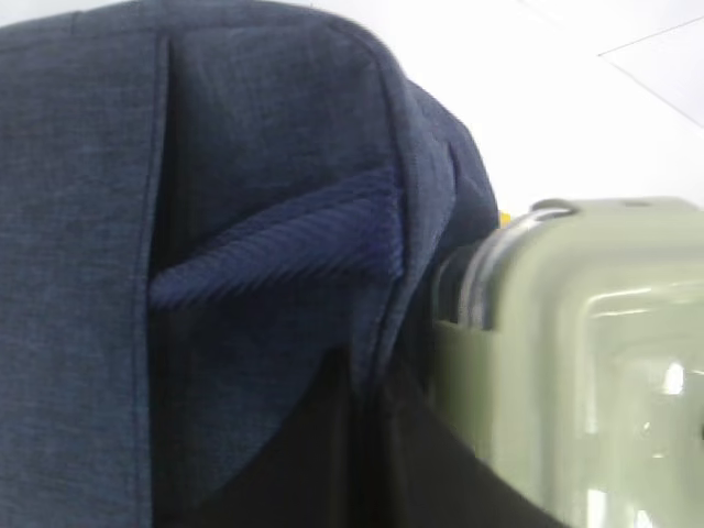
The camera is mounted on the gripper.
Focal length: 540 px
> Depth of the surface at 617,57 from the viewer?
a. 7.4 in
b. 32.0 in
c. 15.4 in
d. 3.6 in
c
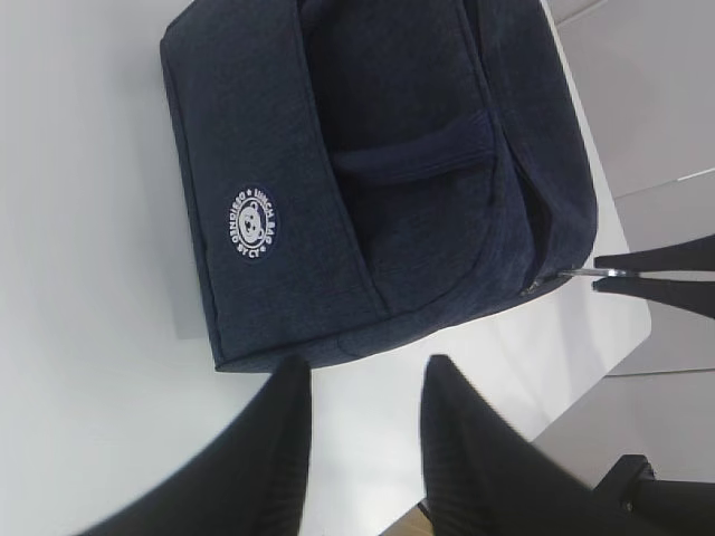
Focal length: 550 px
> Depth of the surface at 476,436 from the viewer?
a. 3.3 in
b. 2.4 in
a
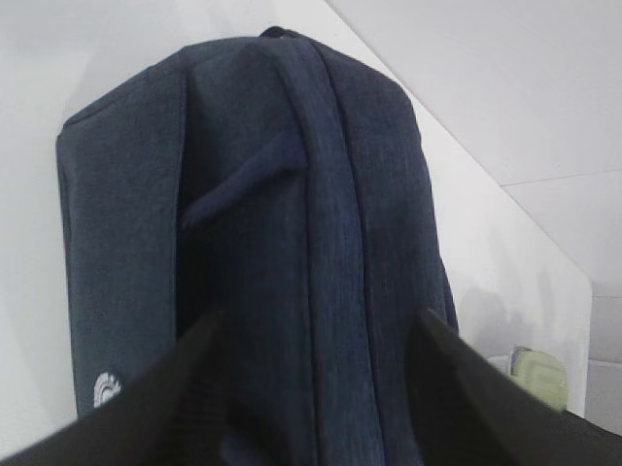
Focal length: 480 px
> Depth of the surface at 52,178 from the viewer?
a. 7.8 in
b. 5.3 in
a
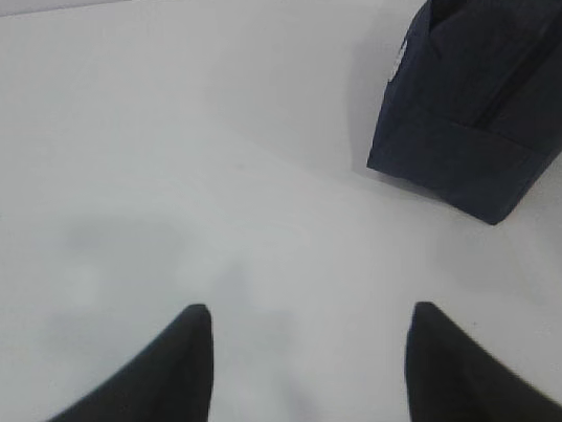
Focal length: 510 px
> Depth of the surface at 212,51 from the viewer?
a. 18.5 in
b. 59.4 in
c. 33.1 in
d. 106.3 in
a
